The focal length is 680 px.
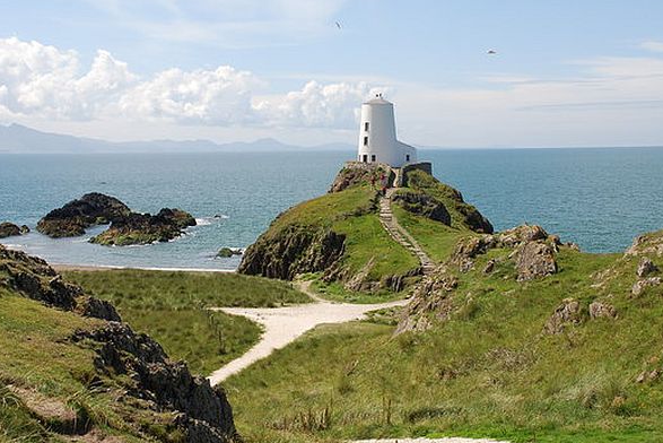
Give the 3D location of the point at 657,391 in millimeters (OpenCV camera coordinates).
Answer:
(9889, 5151, 20532)

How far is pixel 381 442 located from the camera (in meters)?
21.3

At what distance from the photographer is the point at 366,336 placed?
3941 cm

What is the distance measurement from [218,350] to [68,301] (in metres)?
19.5

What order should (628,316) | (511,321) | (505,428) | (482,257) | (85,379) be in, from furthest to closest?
(482,257) > (511,321) > (628,316) > (505,428) > (85,379)

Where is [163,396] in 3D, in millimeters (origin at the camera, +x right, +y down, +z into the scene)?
(-3825, 3969, 15511)

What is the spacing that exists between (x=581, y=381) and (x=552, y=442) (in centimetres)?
423

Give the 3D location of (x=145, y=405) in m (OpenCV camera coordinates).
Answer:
(-3.58, 3.53, 13.13)

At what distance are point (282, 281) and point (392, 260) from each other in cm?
1266

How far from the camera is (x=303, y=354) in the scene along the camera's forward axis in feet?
123

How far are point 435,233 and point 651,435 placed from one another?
184 feet

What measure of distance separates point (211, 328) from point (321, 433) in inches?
836

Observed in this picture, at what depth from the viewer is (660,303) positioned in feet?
81.8

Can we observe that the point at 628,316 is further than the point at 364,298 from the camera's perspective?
No

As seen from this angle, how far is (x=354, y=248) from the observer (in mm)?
71348

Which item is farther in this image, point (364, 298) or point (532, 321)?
point (364, 298)

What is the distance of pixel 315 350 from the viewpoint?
37.9m

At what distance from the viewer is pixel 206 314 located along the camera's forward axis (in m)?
47.0

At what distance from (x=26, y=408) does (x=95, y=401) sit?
1.79 metres

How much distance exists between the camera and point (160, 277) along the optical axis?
65.9 m

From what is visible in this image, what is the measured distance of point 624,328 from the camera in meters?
24.5

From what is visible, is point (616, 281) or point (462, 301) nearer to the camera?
point (616, 281)

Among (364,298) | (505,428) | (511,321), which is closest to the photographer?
(505,428)
